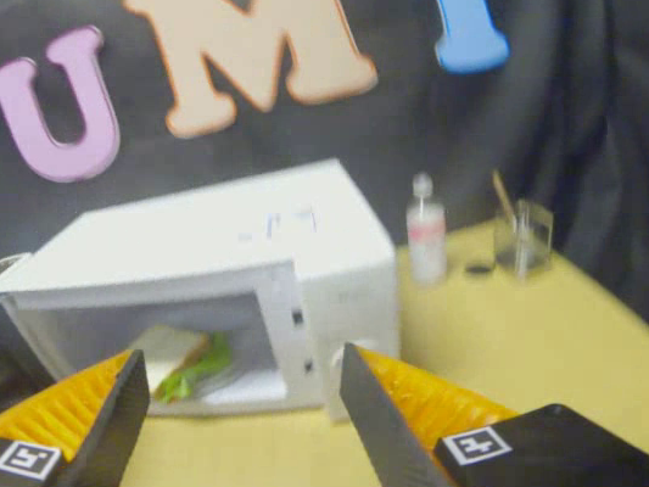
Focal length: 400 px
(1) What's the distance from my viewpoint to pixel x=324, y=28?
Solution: 563 mm.
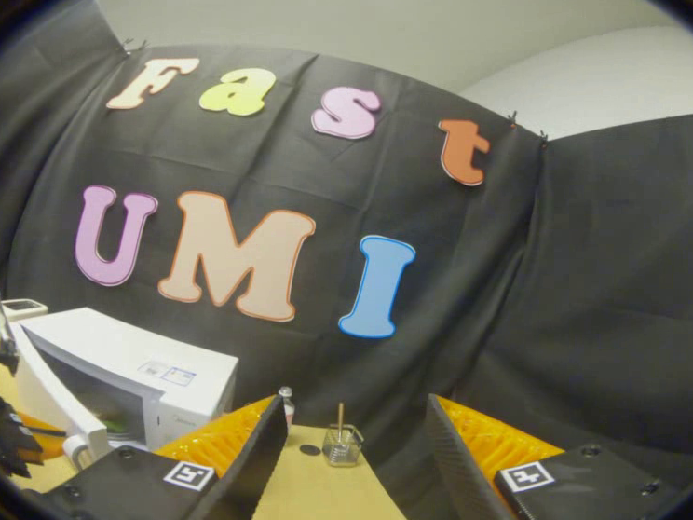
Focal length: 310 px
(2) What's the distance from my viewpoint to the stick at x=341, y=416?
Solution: 691 mm.
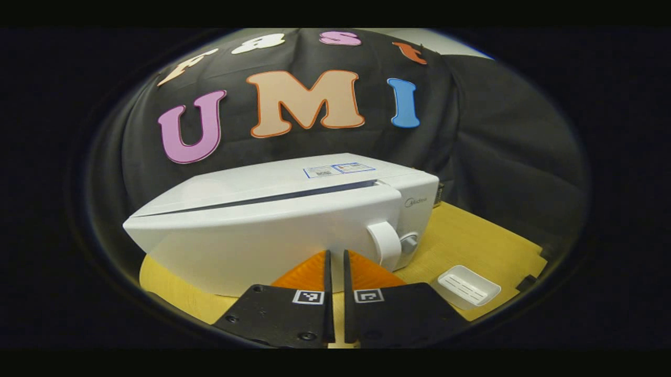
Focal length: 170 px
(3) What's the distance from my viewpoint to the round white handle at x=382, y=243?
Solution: 130 mm.
